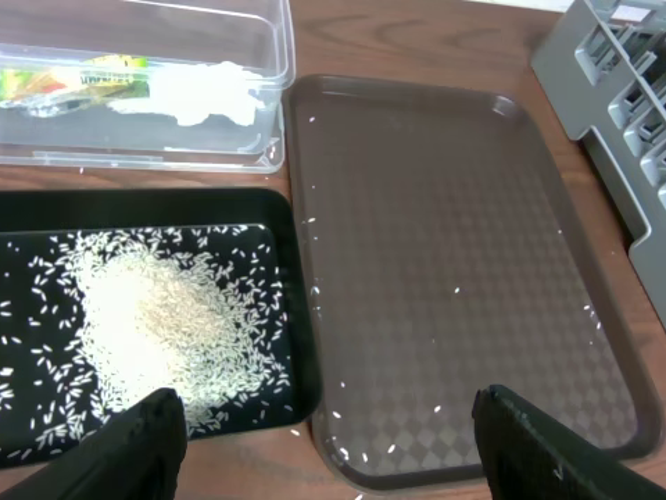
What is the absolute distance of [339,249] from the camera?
0.399 m

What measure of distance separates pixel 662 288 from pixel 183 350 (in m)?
0.449

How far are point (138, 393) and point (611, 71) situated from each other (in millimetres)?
568

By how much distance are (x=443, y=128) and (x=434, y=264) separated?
0.183 metres

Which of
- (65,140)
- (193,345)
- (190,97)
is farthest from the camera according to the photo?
(65,140)

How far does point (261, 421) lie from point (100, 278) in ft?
0.529

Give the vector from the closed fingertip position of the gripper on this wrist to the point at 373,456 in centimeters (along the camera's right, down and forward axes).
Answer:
(3.1, 11.3, 22.4)

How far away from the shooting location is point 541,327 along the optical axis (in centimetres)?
40.6

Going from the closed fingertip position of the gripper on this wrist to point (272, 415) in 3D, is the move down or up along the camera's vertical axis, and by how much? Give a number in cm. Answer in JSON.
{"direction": "down", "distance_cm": 8.3}

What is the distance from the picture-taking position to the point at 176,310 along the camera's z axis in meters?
0.336

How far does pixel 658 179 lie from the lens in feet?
1.487

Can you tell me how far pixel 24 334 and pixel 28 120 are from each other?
0.567 feet

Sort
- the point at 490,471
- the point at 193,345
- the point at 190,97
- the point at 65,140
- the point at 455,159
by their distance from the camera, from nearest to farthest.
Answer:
the point at 490,471 → the point at 193,345 → the point at 190,97 → the point at 65,140 → the point at 455,159

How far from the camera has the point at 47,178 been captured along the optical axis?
0.373 m

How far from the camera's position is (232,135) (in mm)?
407

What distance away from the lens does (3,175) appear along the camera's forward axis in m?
0.365

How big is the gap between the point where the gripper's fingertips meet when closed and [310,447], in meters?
0.243

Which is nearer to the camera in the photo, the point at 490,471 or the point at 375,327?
the point at 490,471

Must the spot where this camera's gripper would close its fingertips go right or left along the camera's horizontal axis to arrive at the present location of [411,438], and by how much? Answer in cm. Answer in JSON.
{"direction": "right", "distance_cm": 6.0}

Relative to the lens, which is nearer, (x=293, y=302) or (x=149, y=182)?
(x=293, y=302)

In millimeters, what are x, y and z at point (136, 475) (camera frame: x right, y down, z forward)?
(-32, 37, 73)

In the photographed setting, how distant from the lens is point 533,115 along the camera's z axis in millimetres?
566

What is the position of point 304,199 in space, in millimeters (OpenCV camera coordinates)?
(-26, -47, 417)

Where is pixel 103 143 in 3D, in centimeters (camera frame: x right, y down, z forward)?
(-20.2, -9.3, 39.1)

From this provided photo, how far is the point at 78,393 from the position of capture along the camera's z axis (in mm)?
296

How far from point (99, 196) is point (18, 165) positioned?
0.328 ft

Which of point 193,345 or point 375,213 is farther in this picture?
point 375,213
